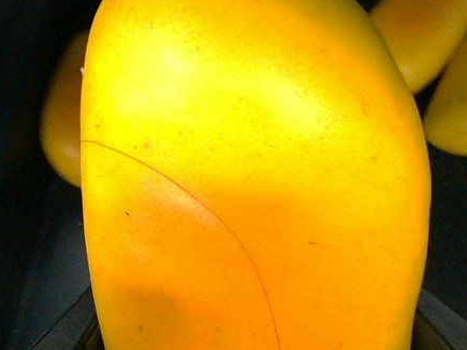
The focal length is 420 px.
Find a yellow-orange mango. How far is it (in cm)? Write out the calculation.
Pixel: (249, 185)
Edges: (82, 181), (429, 181)
Size in the image = 429 − 82 = 347 px
Real size ≈ 5.5 cm
Distance from the camera = focal length × real size ÷ size in the image = 420 × 5.5 ÷ 347 = 6.7 cm
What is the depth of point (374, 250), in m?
0.06
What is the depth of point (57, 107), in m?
0.30
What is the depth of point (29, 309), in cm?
31.1
